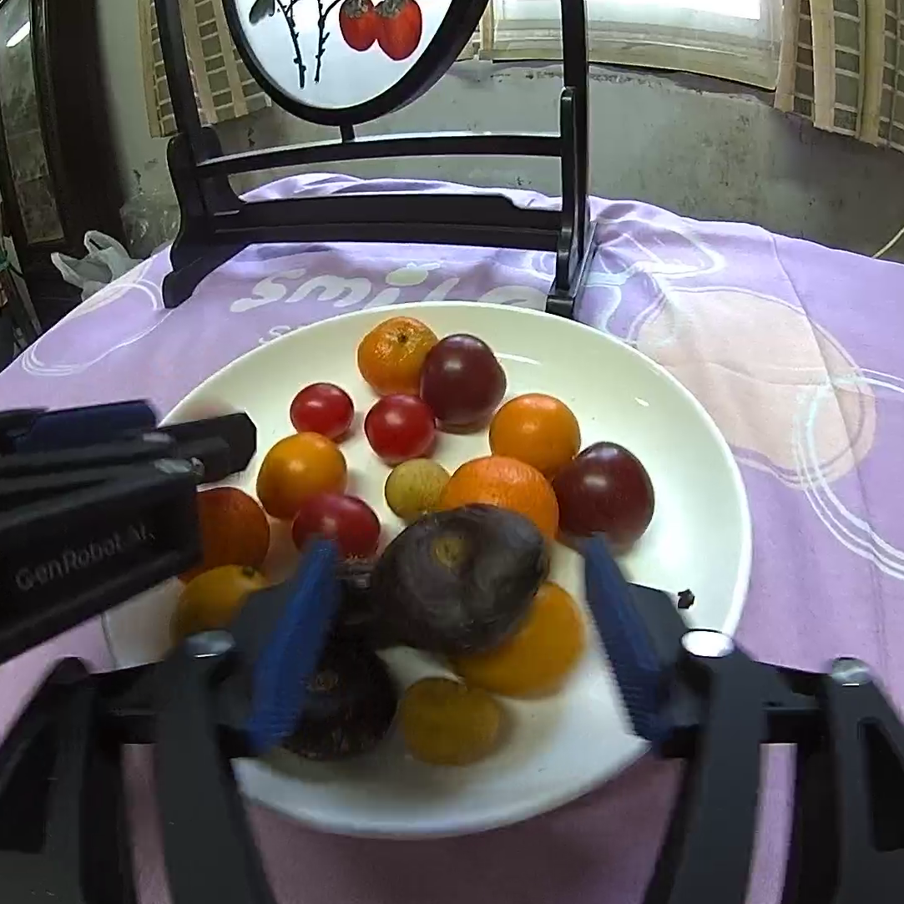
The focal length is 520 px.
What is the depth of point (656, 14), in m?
0.652
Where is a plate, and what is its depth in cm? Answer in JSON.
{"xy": [567, 743], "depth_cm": 12.5}
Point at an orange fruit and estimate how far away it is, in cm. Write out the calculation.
Location: (391, 355)
Opposite edges: (379, 392), (408, 317)
Size in pixels = sqrt((408 - 379)**2 + (392 - 317)**2) = 80 px
True size ~ 4.1 cm
Depth = focal length * true size / size in pixels = 520 * 4.1 / 80 = 26.6 cm
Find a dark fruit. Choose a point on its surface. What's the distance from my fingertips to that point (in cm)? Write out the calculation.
Where the fingertips would meet: pixel (465, 555), depth ~ 12.9 cm
Dark fruit: pixel (460, 374), depth ~ 22.7 cm
Forward = object depth - fingertip depth = 22.7 - 12.9 = 9.8 cm
Right of the fingertips ~ -0.1 cm
Down from the fingertips ~ -5.4 cm
Straight-line distance = sqrt(forward**2 + right**2 + down**2) = sqrt(9.8**2 + (-0.1)**2 + (-5.4)**2) = 11.2 cm
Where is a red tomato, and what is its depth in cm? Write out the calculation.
Location: (400, 422)
Opposite edges: (366, 437), (434, 416)
Size in pixels = sqrt((434 - 366)**2 + (437 - 416)**2) = 71 px
True size ~ 3.1 cm
Depth = focal length * true size / size in pixels = 520 * 3.1 / 71 = 22.7 cm
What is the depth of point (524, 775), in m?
0.113
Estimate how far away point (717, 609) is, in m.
0.138
